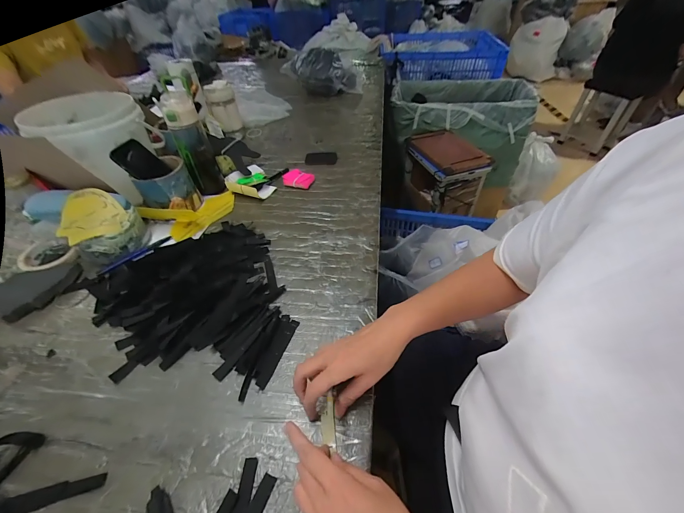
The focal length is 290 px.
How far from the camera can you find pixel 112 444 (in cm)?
34.1

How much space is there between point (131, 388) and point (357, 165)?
0.66m

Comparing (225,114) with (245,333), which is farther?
(225,114)

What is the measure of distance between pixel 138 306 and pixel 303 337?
0.28 m

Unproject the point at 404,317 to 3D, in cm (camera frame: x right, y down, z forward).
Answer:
(7.7, 7.4, 35.5)

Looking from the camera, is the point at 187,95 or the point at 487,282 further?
the point at 187,95

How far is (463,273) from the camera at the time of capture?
390 mm

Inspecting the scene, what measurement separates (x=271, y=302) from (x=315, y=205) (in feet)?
0.91

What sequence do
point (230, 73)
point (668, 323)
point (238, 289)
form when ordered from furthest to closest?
point (230, 73), point (238, 289), point (668, 323)

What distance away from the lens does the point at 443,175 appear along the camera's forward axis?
1147 mm

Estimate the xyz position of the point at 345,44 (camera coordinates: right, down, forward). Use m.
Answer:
(0.023, -1.594, 2.169)

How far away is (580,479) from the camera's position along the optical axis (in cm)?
15.2

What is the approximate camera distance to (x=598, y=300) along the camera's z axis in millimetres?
177

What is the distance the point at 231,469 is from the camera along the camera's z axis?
1.046 ft

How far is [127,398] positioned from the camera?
376 millimetres

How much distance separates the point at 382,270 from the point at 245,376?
12.85 inches

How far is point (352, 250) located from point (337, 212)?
0.12 meters

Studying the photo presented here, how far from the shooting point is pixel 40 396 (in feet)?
1.26

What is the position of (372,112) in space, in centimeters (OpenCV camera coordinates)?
(11.3, -53.1, 106.6)

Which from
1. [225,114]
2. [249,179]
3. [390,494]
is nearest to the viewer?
[390,494]

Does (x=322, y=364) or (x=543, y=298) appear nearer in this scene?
(x=543, y=298)

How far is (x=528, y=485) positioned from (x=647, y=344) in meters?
0.12

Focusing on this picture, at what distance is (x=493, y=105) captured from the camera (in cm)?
130.4
